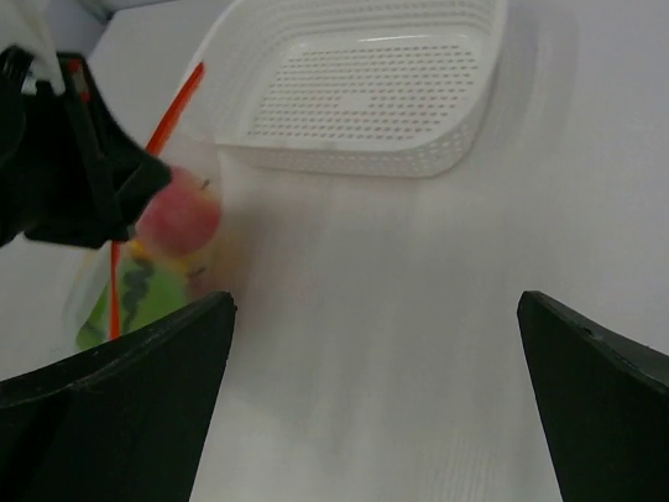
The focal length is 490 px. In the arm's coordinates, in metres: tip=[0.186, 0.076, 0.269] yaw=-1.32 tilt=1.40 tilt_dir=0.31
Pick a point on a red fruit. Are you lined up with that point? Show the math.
Red fruit: pixel (179, 220)
Where the gripper would land if lowered vertically: (493, 424)
Error right in the image ≈ -0.235 m
Error up in the image ≈ 0.162 m
Image right, in the arm's axes = (cos(yaw), sin(yaw)) = (cos(-1.32), sin(-1.32)) = (0.248, -0.969)
Image up, in the arm's axes = (-sin(yaw), cos(yaw)) = (0.969, 0.248)
Move = error right × image right + error up × image up = -0.235 × (0.248, -0.969) + 0.162 × (0.969, 0.248) = (0.099, 0.268) m
New position = tip + move = (0.186, 0.076) + (0.099, 0.268) = (0.285, 0.344) m
Distance to move = √(0.099² + 0.268²) = 0.286 m
Lined up (within 0.02 m)? 0.286 ≥ 0.02, so no
